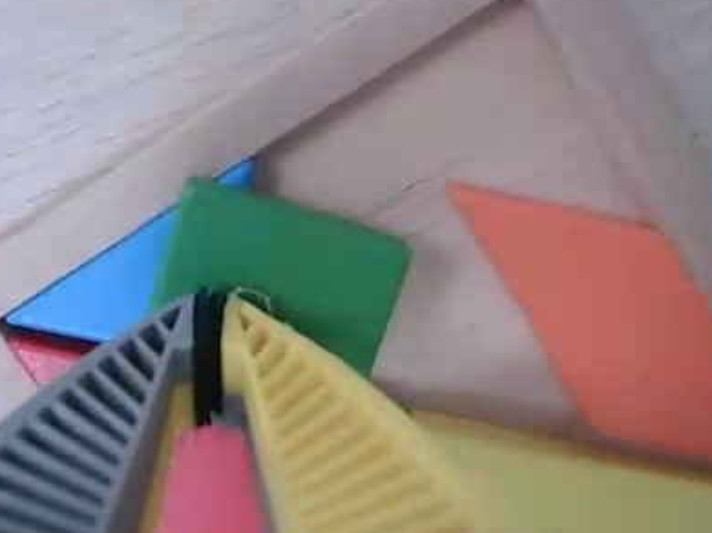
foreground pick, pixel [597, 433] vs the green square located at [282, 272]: The green square located at [282, 272]
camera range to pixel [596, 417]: 15.0 centimetres
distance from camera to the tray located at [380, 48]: 13.1 centimetres
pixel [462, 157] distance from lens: 13.9 centimetres
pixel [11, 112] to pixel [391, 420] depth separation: 2.8 centimetres
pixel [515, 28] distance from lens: 13.4 centimetres
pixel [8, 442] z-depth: 9.0 centimetres
